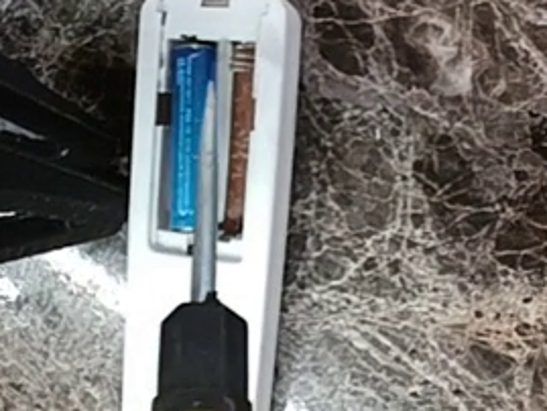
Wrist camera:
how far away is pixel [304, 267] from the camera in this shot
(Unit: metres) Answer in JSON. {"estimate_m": 0.177}
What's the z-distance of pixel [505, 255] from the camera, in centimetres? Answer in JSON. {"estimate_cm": 16.4}
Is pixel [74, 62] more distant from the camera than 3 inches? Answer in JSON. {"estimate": true}
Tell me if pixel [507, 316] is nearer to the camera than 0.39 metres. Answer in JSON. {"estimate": true}
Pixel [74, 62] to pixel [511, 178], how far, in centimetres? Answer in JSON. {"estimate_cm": 11.9}
